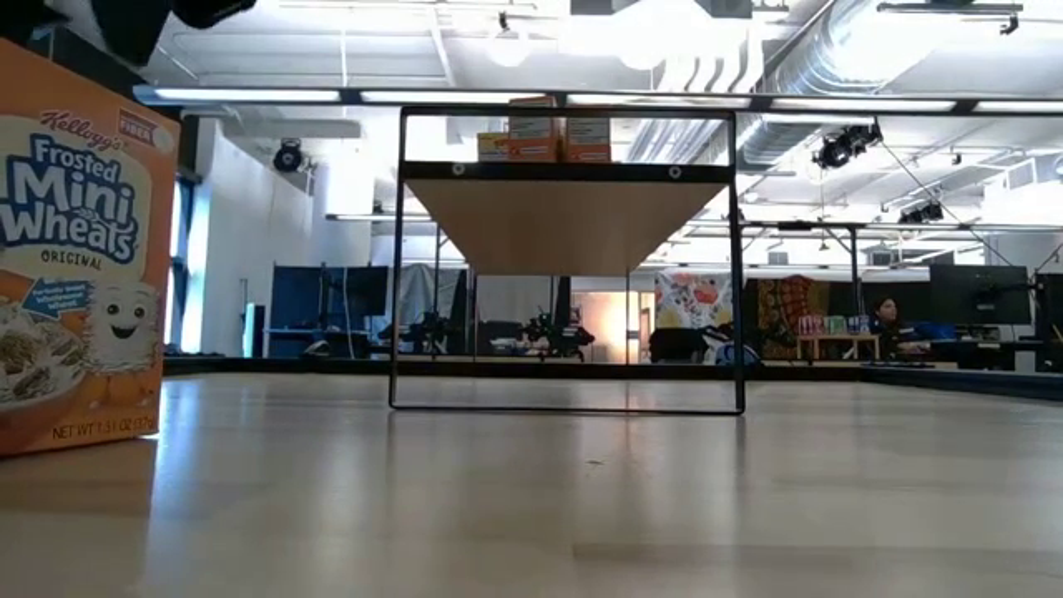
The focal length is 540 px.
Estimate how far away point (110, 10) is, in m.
0.176
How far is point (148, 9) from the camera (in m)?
0.187
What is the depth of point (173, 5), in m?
0.276
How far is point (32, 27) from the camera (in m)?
0.230
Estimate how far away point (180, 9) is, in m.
0.278
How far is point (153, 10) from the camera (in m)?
0.188
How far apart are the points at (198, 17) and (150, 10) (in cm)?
11.4
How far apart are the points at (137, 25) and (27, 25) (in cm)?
9.3
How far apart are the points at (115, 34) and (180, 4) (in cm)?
12.4
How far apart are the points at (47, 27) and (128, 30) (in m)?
0.101
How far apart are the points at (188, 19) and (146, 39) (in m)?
0.120
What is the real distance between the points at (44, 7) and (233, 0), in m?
0.077
